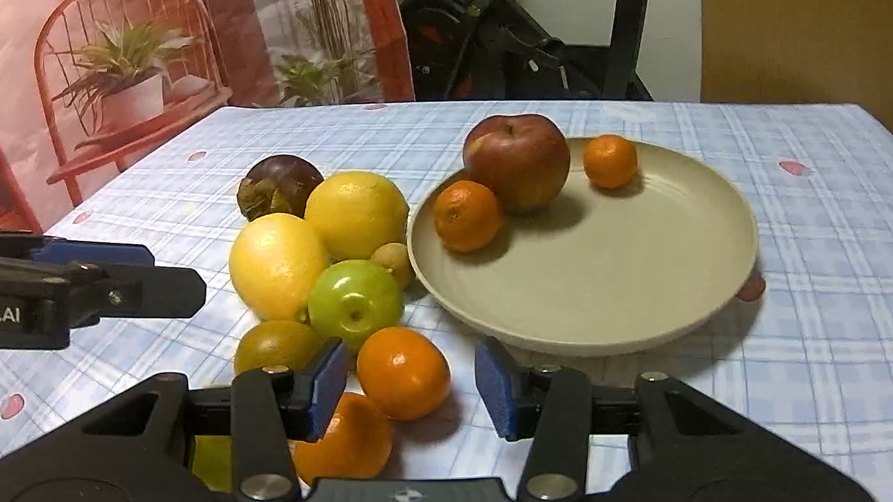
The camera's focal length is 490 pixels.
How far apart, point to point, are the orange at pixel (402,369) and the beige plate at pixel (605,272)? 12.4 cm
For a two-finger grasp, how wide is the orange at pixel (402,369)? 4.0 cm
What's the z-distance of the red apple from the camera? 26.8 cm
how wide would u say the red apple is 6.4 cm
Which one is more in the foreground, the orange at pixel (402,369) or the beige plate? the orange
